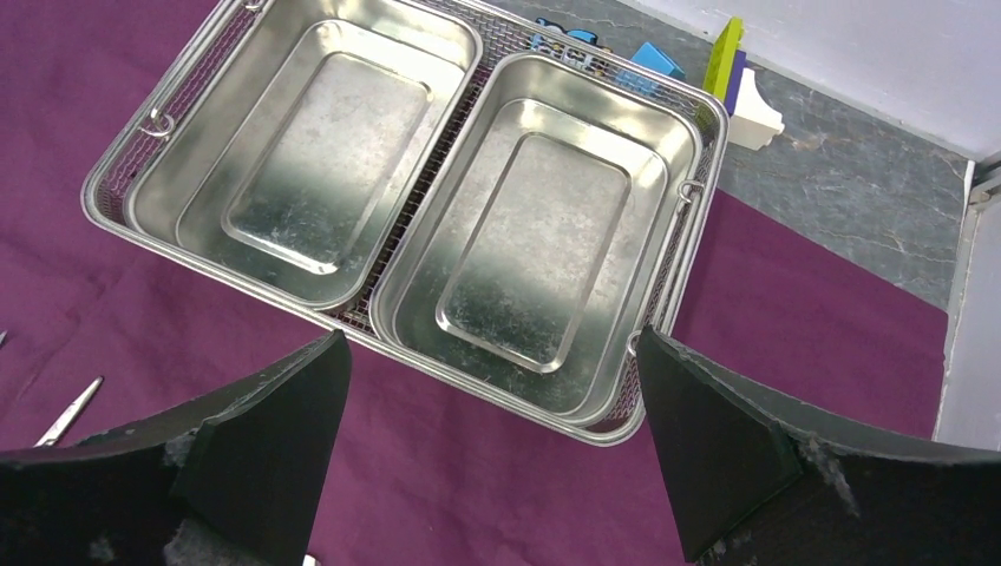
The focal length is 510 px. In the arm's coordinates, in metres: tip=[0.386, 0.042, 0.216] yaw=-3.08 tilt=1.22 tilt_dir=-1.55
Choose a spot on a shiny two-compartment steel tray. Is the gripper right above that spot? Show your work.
Shiny two-compartment steel tray: at (259, 212)
Where the gripper would land: (469, 396)
Gap right in the image: about -0.149 m
Gap up in the image: about 0.132 m
Image right, in the arm's axes = (cos(yaw), sin(yaw)) = (cos(-3.08), sin(-3.08)) = (-0.998, -0.062)
Image up, in the arm's axes = (-sin(yaw), cos(yaw)) = (0.062, -0.998)
Move = gap right * image right + gap up * image up = -0.149 * (-0.998, -0.062) + 0.132 * (0.062, -0.998) = (0.157, -0.122) m
New position = tip + move = (0.386, 0.042) + (0.157, -0.122) = (0.543, -0.080) m
Distance to move = sqrt(0.157^2 + (-0.122)^2) = 0.199 m
Lined up (within 0.02 m)? 0.199 >= 0.02, so no
